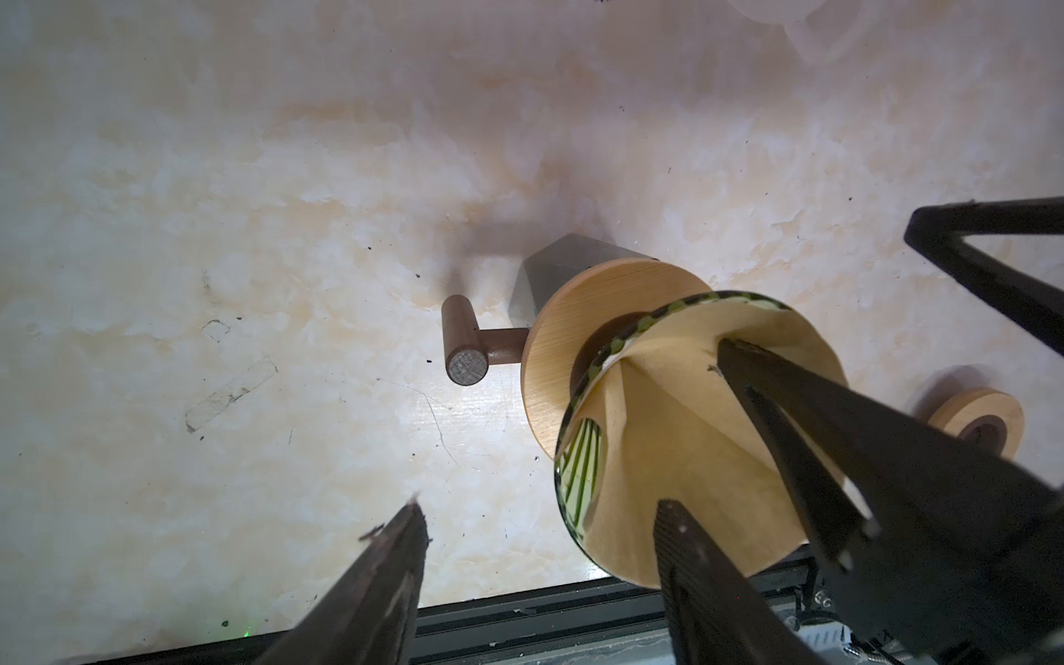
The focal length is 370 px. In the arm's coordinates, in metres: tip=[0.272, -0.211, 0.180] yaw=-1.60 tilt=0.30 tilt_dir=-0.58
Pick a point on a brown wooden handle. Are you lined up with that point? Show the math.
Brown wooden handle: at (474, 347)
Where the gripper would land: (495, 339)
Offset right in the picture: about -0.014 m
Offset up in the picture: about 0.023 m (measured parallel to the ground, though from here the point appears below the landing spot)
Picture right, in the arm's axes = (cos(yaw), sin(yaw)) = (cos(-1.60), sin(-1.60)) = (-0.029, -1.000)
Picture up, in the arm's axes = (-sin(yaw), cos(yaw)) = (1.000, -0.029)
Move = offset right * picture right + offset up * picture up = -0.014 * (-0.029, -1.000) + 0.023 * (1.000, -0.029) = (0.023, 0.013) m
Goal = tip + move = (0.272, -0.211) + (0.023, 0.013) = (0.295, -0.198) m
Length of the move = sqrt(0.023^2 + 0.013^2) = 0.026 m
Lined up (within 0.02 m)? 0.026 >= 0.02, so no
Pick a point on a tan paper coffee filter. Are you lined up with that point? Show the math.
Tan paper coffee filter: at (659, 437)
Where the gripper would land: (495, 339)
Offset right in the picture: about 0.061 m
Offset up in the picture: about -0.010 m
Picture right, in the arm's axes = (cos(yaw), sin(yaw)) = (cos(-1.60), sin(-1.60)) = (-0.029, -1.000)
Picture up, in the arm's axes = (-sin(yaw), cos(yaw)) = (1.000, -0.029)
Move = offset right * picture right + offset up * picture up = 0.061 * (-0.029, -1.000) + (-0.010) * (1.000, -0.029) = (-0.012, -0.061) m
Goal = tip + move = (0.272, -0.211) + (-0.012, -0.061) = (0.260, -0.272) m
Length of the move = sqrt((-0.012)^2 + (-0.061)^2) = 0.062 m
Lined up (within 0.02 m)? 0.062 >= 0.02, so no
